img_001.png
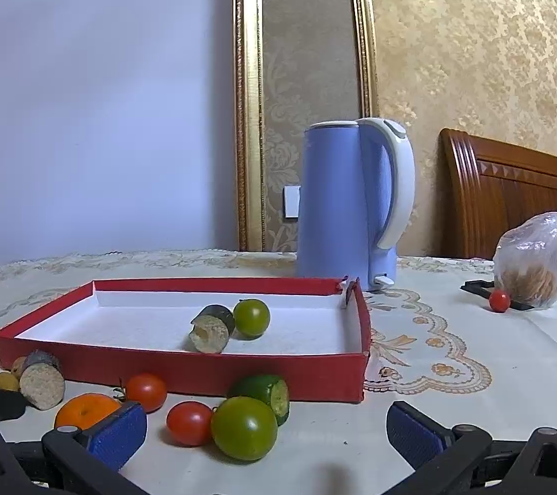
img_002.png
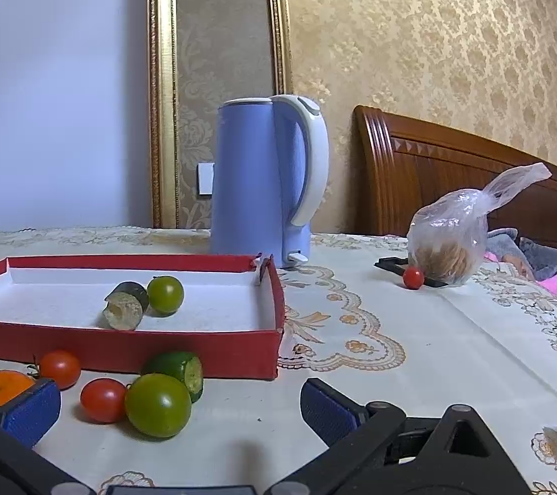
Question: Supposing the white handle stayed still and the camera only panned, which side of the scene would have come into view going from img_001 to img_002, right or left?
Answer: Right

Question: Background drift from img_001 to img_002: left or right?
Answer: Left

